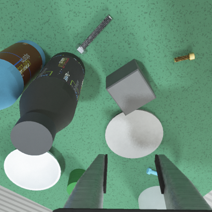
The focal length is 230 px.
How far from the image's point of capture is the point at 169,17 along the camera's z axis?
27.3cm

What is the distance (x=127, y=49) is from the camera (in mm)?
290

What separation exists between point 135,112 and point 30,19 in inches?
7.11

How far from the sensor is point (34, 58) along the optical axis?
0.259 m

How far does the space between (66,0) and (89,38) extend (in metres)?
0.050

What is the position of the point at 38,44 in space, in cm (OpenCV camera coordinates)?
(-8.4, -7.7, 28.8)

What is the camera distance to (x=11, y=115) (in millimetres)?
335

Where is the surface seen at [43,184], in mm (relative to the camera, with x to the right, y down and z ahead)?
(-100, 127, 371)

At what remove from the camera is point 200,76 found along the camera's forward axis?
30.6 cm

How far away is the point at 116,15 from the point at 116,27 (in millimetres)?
14

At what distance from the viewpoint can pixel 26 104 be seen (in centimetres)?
18.4

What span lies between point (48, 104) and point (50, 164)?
21.4 centimetres

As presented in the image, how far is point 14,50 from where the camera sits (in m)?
0.240

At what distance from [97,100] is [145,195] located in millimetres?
191

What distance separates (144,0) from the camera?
0.869 feet

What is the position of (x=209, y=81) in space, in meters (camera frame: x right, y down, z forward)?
(0.140, -0.033, 0.309)

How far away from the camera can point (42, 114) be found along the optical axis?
0.170 meters

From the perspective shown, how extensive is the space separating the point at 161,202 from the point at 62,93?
26.7 cm
